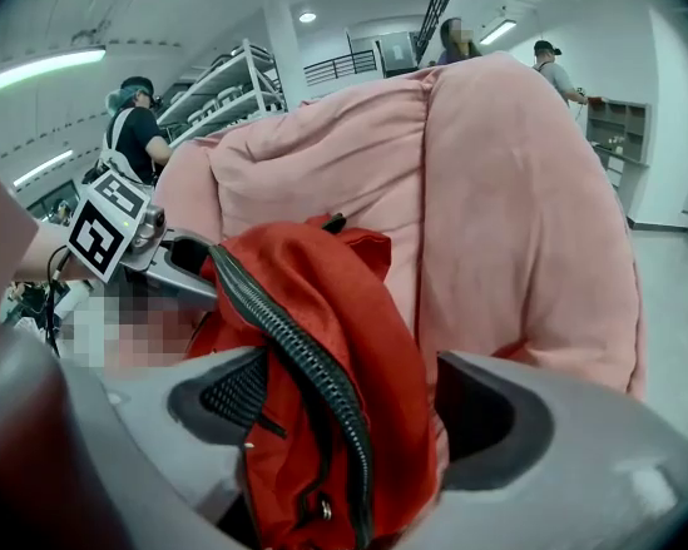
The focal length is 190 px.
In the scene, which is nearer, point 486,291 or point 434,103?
point 486,291

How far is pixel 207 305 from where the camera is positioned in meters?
0.184

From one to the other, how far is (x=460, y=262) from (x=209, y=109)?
2857mm

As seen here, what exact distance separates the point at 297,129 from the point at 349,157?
3.22 inches

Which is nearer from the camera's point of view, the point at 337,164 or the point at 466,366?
the point at 466,366

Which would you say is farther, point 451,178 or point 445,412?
point 451,178

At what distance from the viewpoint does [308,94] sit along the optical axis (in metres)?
1.586

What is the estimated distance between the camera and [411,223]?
0.678 ft

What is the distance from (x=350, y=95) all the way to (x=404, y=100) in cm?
6.5

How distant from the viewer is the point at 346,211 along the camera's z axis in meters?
0.218

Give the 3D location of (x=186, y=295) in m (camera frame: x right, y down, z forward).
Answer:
(-0.164, 0.023, 0.166)

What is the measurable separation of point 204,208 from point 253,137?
16.3 cm

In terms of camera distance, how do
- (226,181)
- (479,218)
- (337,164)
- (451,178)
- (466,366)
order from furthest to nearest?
(226,181) → (337,164) → (451,178) → (479,218) → (466,366)

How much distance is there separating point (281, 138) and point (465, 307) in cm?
28.7

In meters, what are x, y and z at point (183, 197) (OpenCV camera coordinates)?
(-0.296, -0.138, 0.271)

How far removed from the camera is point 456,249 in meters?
0.153

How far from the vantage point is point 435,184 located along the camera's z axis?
17.6cm

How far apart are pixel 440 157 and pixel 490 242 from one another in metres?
0.106

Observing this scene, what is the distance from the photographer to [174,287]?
15.4cm

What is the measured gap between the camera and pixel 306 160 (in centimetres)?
20.8

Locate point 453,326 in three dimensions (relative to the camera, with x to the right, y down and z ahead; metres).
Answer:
(0.100, 0.048, 0.160)

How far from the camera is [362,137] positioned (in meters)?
0.185

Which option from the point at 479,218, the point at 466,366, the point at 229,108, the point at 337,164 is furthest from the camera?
the point at 229,108
